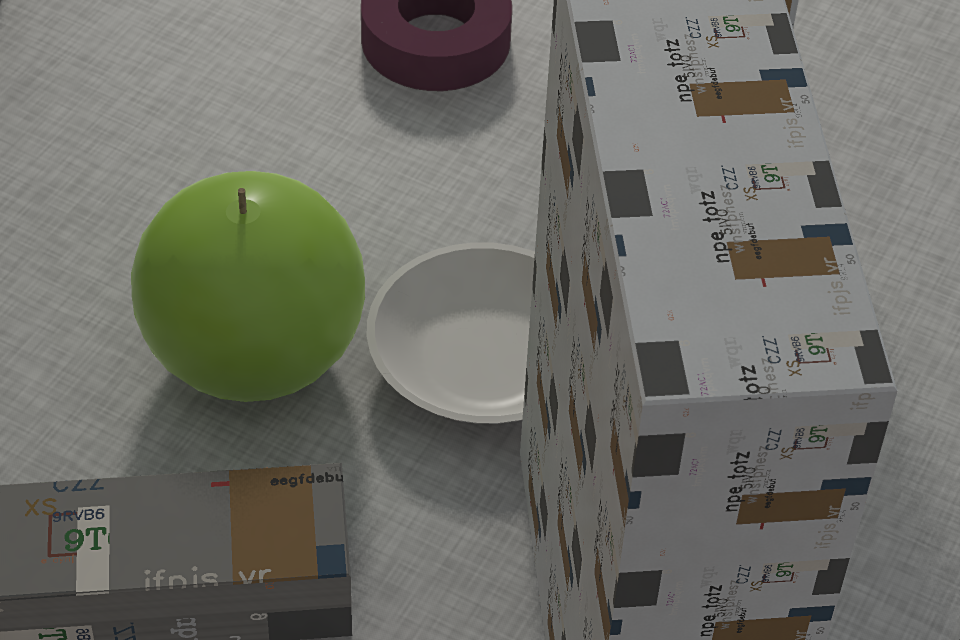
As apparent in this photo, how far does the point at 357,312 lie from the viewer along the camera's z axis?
0.74 m

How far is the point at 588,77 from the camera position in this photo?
54.9cm

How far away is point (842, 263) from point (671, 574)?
0.09 m

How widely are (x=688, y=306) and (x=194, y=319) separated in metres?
0.26

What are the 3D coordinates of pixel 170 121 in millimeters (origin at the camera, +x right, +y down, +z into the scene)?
(-125, -80, 859)

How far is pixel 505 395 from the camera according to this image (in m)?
0.77

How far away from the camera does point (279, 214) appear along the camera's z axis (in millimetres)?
725

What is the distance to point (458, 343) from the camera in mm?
782

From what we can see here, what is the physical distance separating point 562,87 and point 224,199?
0.18 meters

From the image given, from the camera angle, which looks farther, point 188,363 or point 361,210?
point 361,210

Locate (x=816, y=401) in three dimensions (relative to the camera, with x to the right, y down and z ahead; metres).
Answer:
(0.076, 0.019, 0.485)

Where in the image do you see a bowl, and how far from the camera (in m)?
(457, 331), 0.786 m

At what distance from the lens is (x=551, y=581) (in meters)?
0.68

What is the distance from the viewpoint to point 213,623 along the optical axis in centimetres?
68.9

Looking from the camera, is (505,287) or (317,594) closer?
(317,594)

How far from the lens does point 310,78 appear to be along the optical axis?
87.8cm

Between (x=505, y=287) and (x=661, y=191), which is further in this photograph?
(x=505, y=287)

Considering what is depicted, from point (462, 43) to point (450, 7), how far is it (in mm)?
41
